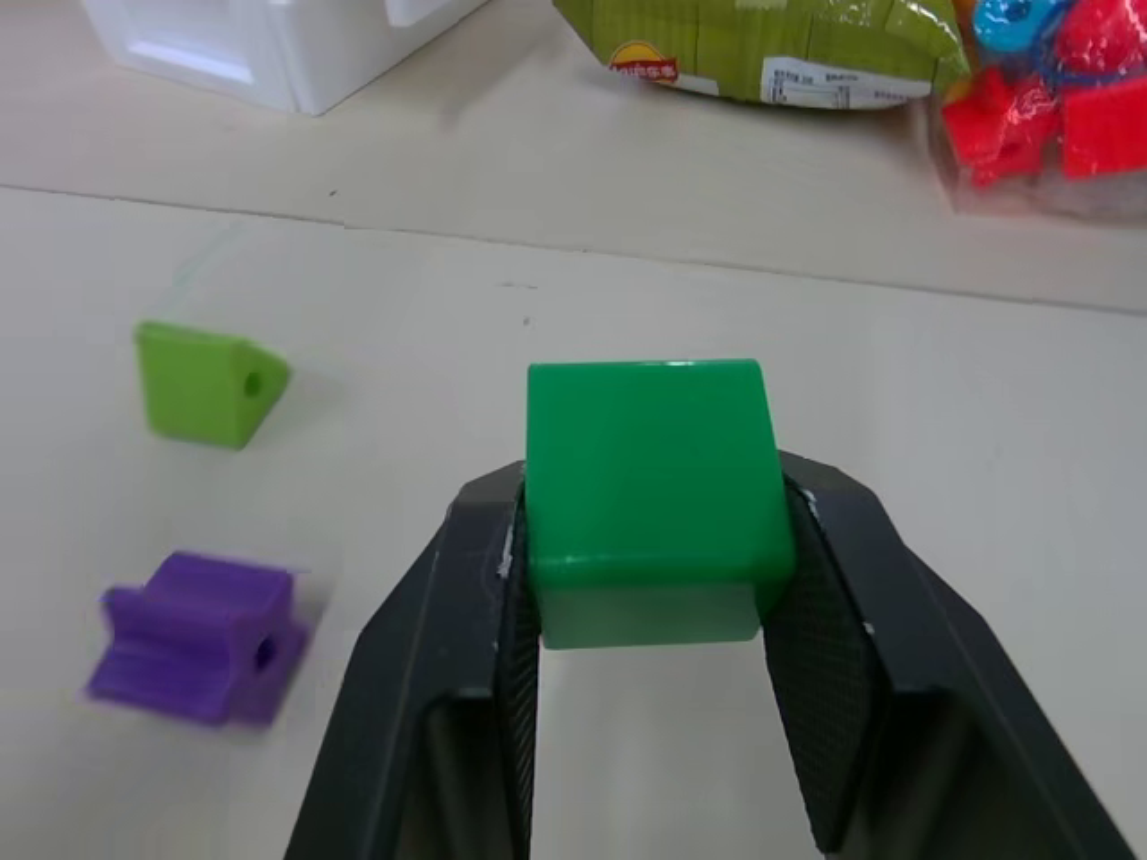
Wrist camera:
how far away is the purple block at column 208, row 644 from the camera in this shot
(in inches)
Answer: The camera is 5.2 inches from the purple block at column 208, row 644.
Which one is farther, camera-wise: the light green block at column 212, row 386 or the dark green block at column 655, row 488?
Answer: The light green block, it's more distant.
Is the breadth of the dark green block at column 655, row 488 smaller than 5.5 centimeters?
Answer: Yep.
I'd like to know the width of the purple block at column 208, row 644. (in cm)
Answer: About 3.6 centimeters across.
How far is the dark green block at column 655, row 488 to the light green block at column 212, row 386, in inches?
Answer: It's about 5.7 inches.
